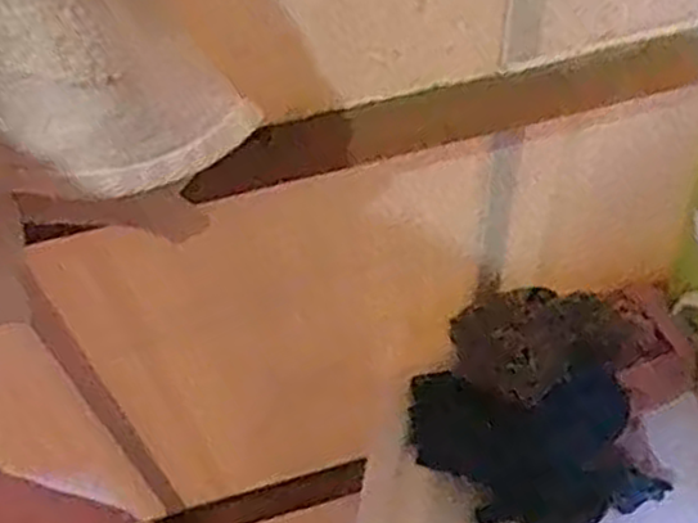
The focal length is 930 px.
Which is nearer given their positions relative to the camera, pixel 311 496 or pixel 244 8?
pixel 244 8

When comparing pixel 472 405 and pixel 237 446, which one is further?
pixel 237 446

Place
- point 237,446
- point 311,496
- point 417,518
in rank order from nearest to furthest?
point 417,518, point 237,446, point 311,496

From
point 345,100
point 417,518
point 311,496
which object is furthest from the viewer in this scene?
point 311,496

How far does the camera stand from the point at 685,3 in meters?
0.505

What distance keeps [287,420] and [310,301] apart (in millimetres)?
187

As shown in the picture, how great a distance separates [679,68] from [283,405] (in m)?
0.451

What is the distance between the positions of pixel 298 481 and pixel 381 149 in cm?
51.7

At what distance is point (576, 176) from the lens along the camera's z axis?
62.0 cm

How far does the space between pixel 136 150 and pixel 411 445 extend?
15.87 inches

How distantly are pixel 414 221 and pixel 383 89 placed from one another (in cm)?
13.9

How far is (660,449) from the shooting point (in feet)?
2.318

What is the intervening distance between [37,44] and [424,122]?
22.8cm

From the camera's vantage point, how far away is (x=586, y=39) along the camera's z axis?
0.505m

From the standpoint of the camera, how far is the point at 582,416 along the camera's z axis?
704 millimetres

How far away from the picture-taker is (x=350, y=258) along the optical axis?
64.6cm

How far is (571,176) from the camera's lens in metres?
0.618

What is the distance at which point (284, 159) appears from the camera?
501 millimetres

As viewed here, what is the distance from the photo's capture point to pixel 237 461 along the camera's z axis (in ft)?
2.886

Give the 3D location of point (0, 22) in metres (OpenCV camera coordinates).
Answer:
(-0.115, -0.080, 0.330)

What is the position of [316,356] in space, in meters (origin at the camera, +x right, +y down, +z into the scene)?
(-0.025, 0.078, 0.759)

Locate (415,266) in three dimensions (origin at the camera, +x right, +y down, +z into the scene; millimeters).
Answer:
(49, 4, 677)

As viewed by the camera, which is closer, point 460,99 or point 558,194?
point 460,99
